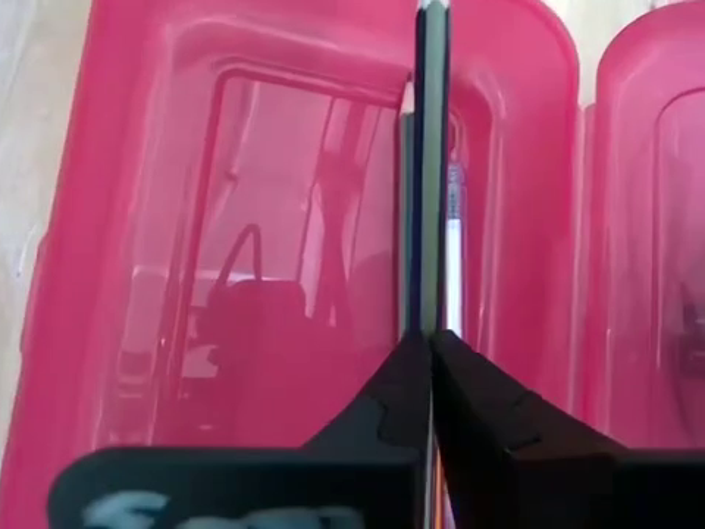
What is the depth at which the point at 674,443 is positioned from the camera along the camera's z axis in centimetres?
15.5

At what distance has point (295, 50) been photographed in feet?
0.560

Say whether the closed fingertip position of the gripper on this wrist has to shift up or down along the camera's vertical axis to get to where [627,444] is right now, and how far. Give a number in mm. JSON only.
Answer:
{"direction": "down", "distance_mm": 38}

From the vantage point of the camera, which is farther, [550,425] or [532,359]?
[532,359]

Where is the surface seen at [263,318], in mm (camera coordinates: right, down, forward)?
(-29, 18, 161)

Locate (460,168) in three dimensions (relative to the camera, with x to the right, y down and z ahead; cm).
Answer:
(4.0, -3.5, 17.2)

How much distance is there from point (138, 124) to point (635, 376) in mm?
188

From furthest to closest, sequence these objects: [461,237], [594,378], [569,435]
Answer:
[461,237] > [594,378] > [569,435]

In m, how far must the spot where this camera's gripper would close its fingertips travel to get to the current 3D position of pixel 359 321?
0.059

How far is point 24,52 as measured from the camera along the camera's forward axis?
0.539 ft

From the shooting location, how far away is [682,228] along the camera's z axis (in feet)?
0.541

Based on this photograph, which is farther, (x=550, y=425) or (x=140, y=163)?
(x=140, y=163)

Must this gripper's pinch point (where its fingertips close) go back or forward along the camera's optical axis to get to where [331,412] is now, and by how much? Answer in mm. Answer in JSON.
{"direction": "forward", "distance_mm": 51}

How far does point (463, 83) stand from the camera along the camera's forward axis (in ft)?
0.571

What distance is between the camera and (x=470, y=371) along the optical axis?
3.20 inches

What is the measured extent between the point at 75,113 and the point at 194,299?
7.4cm

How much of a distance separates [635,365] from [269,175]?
0.461ft

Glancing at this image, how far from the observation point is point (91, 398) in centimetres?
15.3

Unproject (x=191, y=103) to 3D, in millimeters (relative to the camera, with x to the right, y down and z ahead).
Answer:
(-55, -56, 168)

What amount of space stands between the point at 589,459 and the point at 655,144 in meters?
0.153

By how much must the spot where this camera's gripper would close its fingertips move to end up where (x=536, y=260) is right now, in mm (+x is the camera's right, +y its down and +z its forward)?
(45, -21, 50)

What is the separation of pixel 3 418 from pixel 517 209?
17.9 cm

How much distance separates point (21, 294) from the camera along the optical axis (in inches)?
6.07

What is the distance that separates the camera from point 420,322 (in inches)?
4.02

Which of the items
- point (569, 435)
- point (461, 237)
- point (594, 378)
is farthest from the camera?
point (461, 237)

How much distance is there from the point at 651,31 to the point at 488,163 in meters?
0.067
